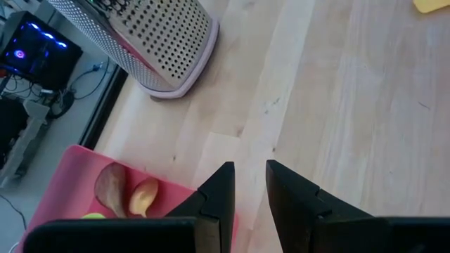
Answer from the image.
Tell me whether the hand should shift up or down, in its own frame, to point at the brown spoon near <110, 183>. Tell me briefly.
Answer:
The gripper should go down.
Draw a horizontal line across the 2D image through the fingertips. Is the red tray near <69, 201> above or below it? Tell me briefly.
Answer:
The red tray near <69, 201> appears below the fingertips in the 2D image.
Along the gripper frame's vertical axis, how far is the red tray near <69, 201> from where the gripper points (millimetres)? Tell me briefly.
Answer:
It's 169 millimetres down in the gripper's frame.
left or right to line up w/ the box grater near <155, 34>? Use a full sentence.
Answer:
The side of the gripper that the box grater near <155, 34> is on is the left.
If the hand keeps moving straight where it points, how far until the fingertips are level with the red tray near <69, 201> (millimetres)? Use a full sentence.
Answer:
Along the tool axis, the red tray near <69, 201> sits beyond the tool tip by 192 millimetres.
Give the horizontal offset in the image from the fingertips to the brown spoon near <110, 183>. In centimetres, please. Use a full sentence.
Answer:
Compared with the fingertips, the brown spoon near <110, 183> sits off to the side by 18.0 centimetres to the left.
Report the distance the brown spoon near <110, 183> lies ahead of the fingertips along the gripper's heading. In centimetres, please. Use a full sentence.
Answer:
The gripper's remaining advance to be level with the brown spoon near <110, 183> is 18.4 centimetres.
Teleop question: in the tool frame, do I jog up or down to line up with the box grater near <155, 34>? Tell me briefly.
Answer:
The gripper should go up.
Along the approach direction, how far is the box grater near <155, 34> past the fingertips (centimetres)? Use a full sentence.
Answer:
To be level with the box grater near <155, 34>, the gripper must still advance 19.7 centimetres.
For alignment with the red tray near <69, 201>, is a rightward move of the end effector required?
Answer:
no
